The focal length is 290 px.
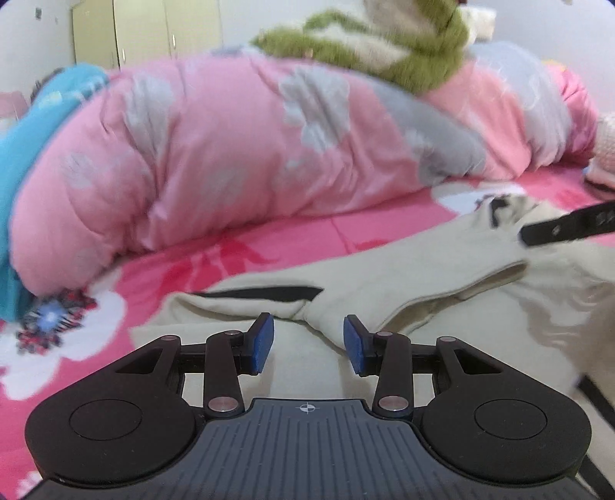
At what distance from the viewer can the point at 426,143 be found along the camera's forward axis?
1.054 feet

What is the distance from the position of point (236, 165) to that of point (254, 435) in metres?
0.258

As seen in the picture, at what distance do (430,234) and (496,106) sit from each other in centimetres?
25.6

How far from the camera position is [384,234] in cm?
31.6

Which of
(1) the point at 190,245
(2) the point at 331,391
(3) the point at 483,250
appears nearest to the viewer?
(2) the point at 331,391

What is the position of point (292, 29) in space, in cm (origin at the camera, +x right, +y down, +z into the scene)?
(-2.3, -33.5, 33.6)

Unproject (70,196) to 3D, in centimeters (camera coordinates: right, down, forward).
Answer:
(-24.2, -5.8, 21.6)

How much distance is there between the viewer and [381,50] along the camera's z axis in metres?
0.278

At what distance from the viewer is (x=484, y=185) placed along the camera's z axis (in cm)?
39.2

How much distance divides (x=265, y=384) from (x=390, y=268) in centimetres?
13.2

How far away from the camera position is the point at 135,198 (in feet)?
0.874

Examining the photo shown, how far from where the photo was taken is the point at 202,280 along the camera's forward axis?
276 mm

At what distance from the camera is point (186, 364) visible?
8.7cm

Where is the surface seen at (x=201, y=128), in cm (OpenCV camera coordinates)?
(-10.4, -12.1, 24.7)

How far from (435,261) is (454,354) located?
164 mm

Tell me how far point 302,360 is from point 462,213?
292 millimetres

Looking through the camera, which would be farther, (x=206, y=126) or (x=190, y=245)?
(x=190, y=245)

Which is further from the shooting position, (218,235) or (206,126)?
(218,235)

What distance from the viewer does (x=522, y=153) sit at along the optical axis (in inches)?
14.97

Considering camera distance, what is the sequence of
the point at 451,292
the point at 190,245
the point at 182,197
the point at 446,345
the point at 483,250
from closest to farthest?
the point at 446,345
the point at 451,292
the point at 483,250
the point at 182,197
the point at 190,245

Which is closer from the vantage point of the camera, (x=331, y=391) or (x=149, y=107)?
(x=331, y=391)

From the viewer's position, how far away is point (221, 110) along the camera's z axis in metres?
0.252

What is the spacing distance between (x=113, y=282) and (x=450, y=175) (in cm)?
46.9
